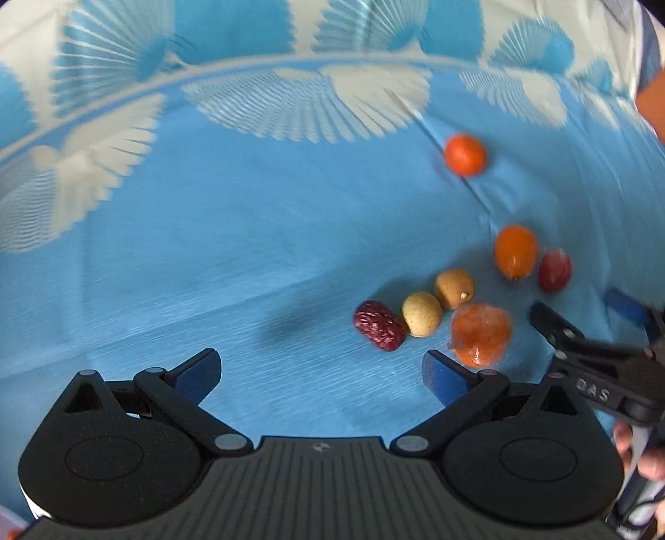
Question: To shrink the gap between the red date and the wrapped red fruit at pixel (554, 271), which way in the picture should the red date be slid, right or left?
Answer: right

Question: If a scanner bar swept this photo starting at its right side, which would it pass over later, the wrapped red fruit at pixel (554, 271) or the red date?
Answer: the red date

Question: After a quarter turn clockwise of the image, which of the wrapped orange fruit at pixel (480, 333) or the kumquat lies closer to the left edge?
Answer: the wrapped orange fruit

